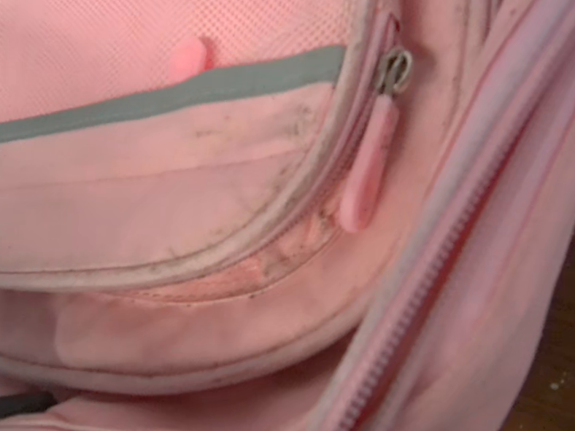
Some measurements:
### Find the depth of pixel (339,71).
(A) 53 millimeters
(B) 25 millimeters
(C) 114 millimeters
(D) 245 millimeters
C

### closer one? pixel (292,51) / pixel (55,201)
(A) pixel (55,201)
(B) pixel (292,51)
B

### Report the depth value at pixel (163,100).
(A) 76 millimeters
(B) 22 millimeters
(C) 41 millimeters
(D) 141 millimeters
D

### What's the depth of pixel (257,116) in this frame?
(A) 61 millimeters
(B) 122 millimeters
B

### Depth reading at pixel (236,90)?
(A) 85 millimeters
(B) 128 millimeters
(C) 292 millimeters
(D) 193 millimeters
B

### Where along the depth axis is pixel (267,12), counting from the camera?
(A) 131 millimeters
(B) 79 millimeters
A

